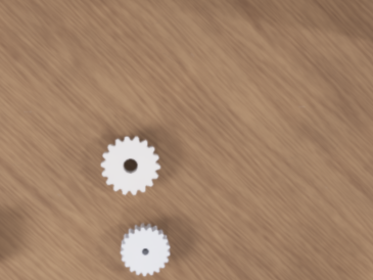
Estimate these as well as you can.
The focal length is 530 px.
Question: Report the depth value at the point at column 42, row 158.
A. 74 cm B. 45 cm
Answer: B

Question: Guess how far the gear at column 148, row 256 is from the lens.
A. 21 cm B. 98 cm C. 45 cm D. 9 cm
Answer: C

Question: What distance is the point at column 74, row 150 from the camera at?
A. 45 cm B. 103 cm C. 155 cm D. 68 cm
Answer: A

Question: In this picture, how far from the camera is the point at column 216, row 262?
A. 47 cm B. 25 cm C. 13 cm
Answer: A

Question: Estimate the camera's range to the point at column 73, row 85.
A. 45 cm B. 27 cm
Answer: A

Question: From this vantage point, how far off is the point at column 226, row 264?
A. 47 cm B. 102 cm
Answer: A

Question: Work out how far the point at column 252, row 215 is from the camera's viewpoint.
A. 31 cm B. 47 cm C. 112 cm D. 73 cm
Answer: B

